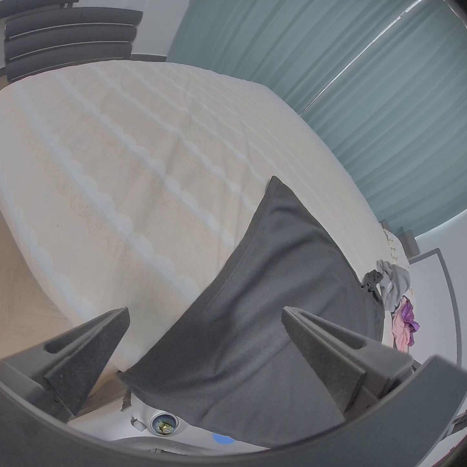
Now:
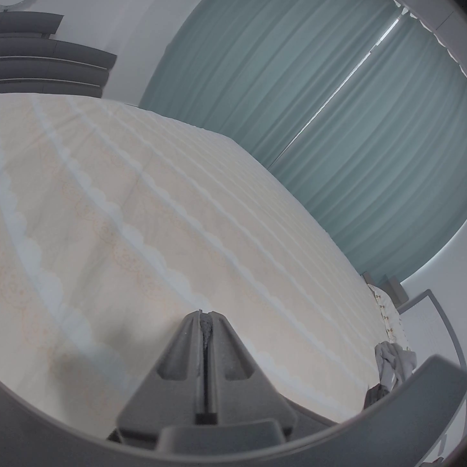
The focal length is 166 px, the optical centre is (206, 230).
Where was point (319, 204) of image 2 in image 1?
[345, 151]
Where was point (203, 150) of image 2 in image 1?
[256, 102]
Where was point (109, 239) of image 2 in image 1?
[247, 144]
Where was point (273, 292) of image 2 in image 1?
[306, 181]
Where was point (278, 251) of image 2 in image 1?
[307, 167]
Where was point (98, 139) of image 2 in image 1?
[211, 98]
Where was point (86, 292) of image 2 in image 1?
[250, 158]
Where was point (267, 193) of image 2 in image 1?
[300, 135]
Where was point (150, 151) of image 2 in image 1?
[235, 106]
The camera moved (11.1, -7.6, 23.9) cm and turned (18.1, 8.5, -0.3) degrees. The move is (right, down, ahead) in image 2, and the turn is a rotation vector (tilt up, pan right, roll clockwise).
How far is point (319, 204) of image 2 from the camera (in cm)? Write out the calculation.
Same point in image 1: (345, 151)
Lens distortion: too large to triangulate
Depth ≈ 116.6 cm
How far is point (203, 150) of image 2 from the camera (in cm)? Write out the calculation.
Same point in image 1: (256, 102)
Lens distortion: too large to triangulate
Depth ≈ 44.0 cm
